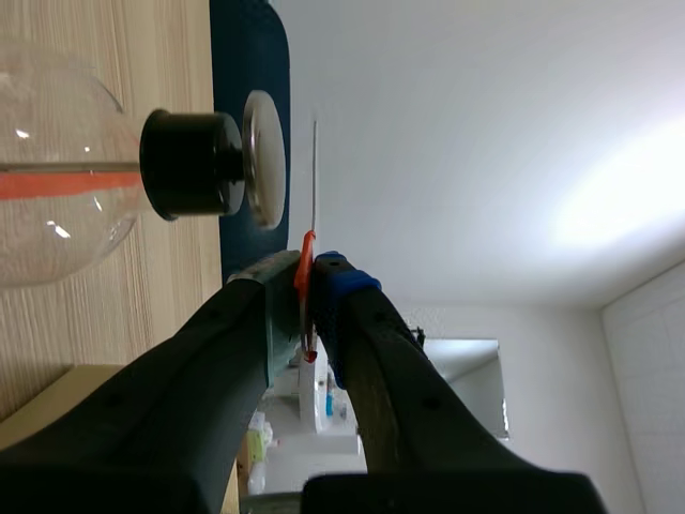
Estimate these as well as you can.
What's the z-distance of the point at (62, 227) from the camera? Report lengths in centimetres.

14.4 cm

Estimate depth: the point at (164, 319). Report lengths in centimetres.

39.1 cm

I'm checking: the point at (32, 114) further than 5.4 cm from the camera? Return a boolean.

true

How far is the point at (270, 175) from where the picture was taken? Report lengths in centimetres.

15.1 cm

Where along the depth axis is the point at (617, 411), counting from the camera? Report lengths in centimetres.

237.4 cm

